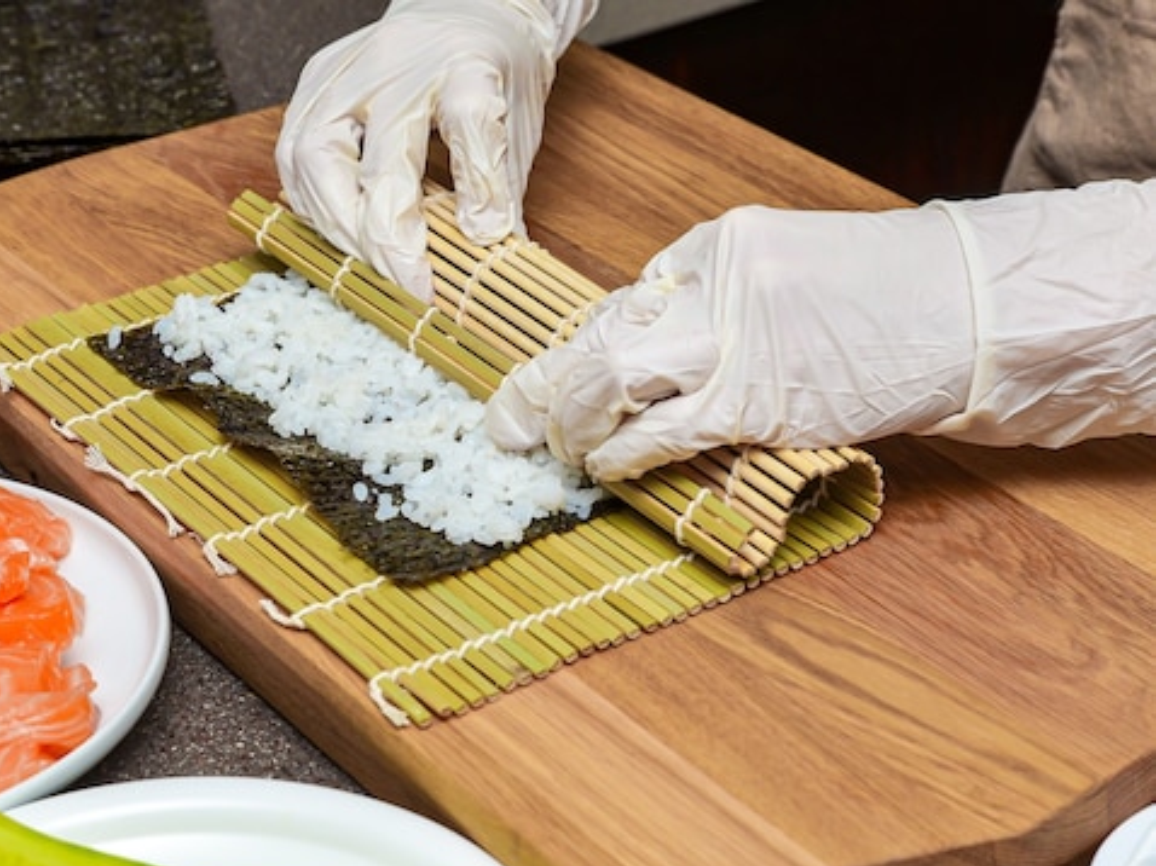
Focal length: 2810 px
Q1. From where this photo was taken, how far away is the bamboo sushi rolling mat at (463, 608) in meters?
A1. 0.955 m

